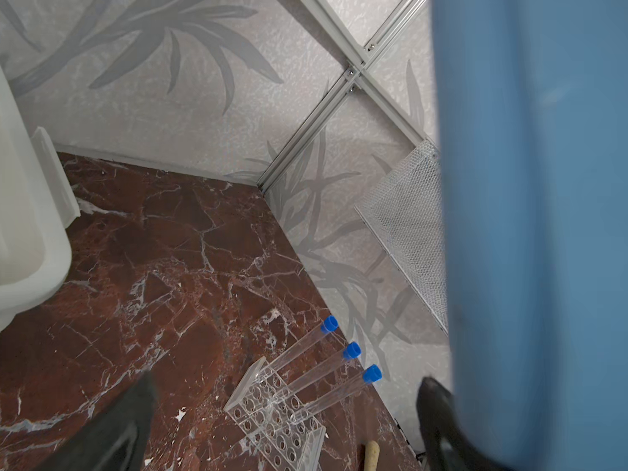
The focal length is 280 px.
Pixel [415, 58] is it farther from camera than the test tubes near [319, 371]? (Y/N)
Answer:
Y
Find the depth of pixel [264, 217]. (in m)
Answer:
0.710 m from the camera.
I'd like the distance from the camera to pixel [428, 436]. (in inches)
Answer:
Approximately 3.6 in.
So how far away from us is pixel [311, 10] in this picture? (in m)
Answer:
0.486 m from the camera.
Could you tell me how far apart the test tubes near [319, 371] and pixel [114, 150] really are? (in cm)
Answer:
That's roughly 50.0 cm.
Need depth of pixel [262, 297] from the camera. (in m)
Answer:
Around 0.534 m.
